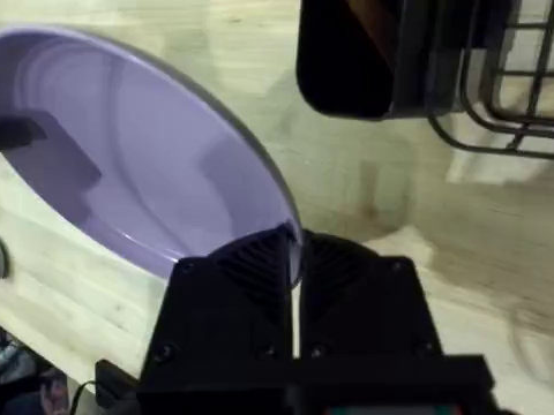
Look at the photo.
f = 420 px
> the camera and pixel (392, 142) more than 0.56 m apart?
No
> closer to camera: pixel (531, 111) or the plate located at (122, 174)?
The plate located at (122, 174)
> From the camera's point of view, how much farther is pixel (28, 274) than pixel (323, 281)?
0.505 m
> Seen from the camera, which is farther off, pixel (104, 304) or pixel (122, 143)?
Pixel (104, 304)
> Camera-to-pixel (448, 239) range?
0.307 m
> how far is the plate located at (122, 174) from pixel (323, 281) in real life
0.129 m
